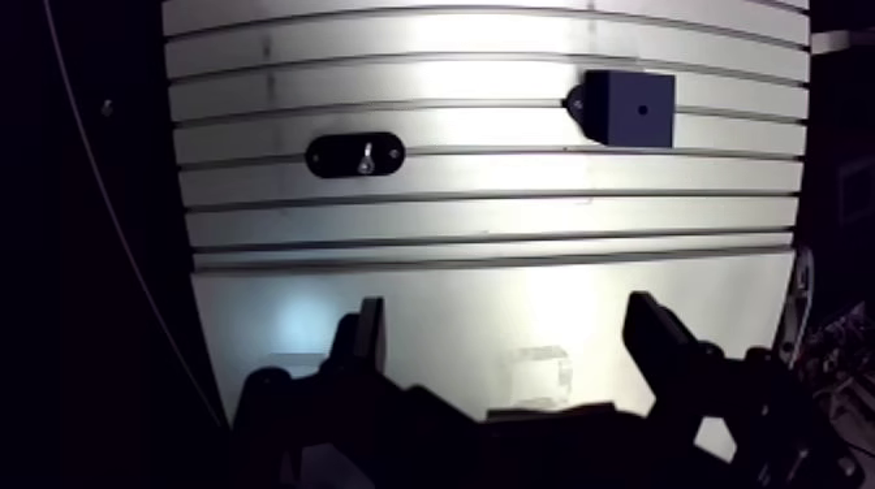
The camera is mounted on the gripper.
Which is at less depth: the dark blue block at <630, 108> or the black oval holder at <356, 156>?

dark blue block

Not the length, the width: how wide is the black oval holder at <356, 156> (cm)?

4.5

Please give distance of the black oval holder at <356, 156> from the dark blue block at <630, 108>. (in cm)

28.0

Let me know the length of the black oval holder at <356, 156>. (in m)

0.104

